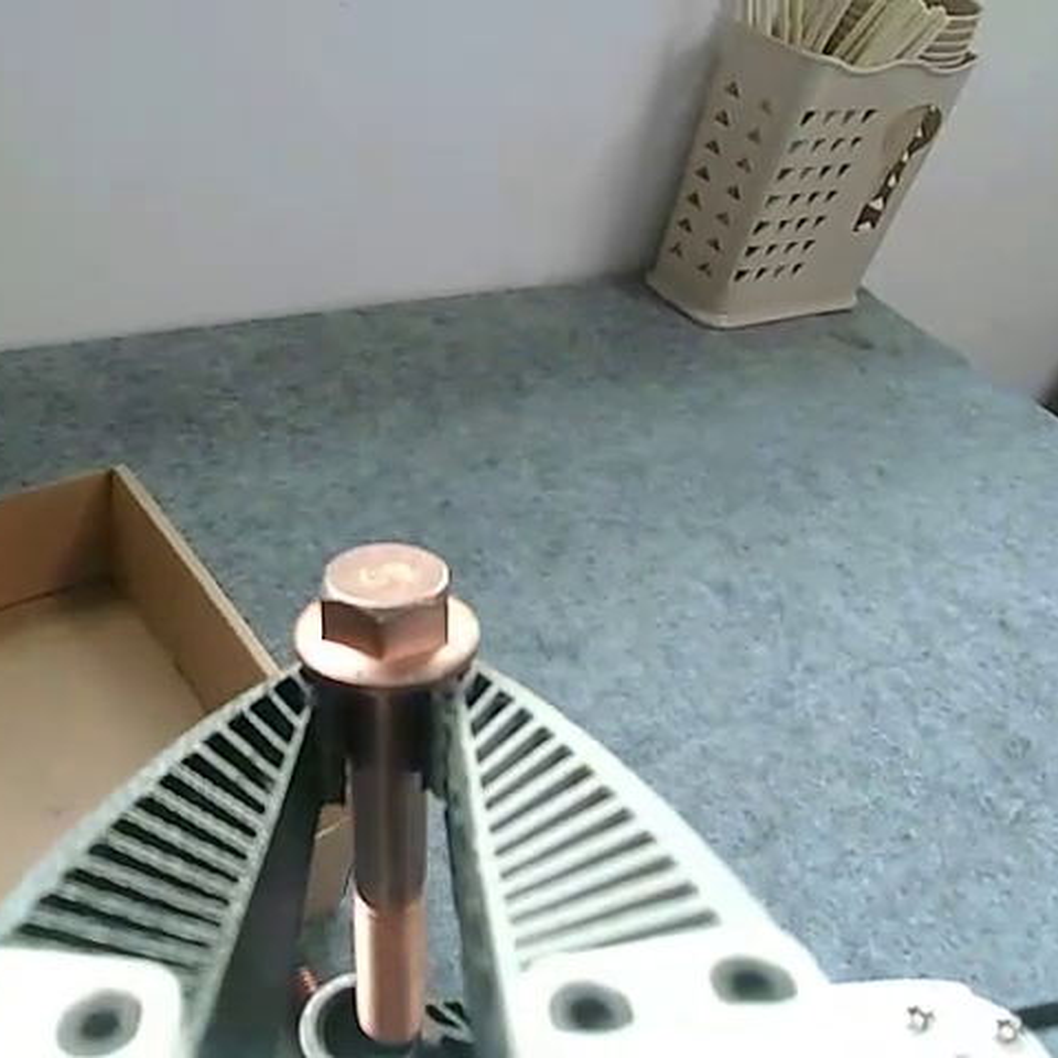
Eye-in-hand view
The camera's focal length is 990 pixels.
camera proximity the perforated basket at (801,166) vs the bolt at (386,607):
The bolt.
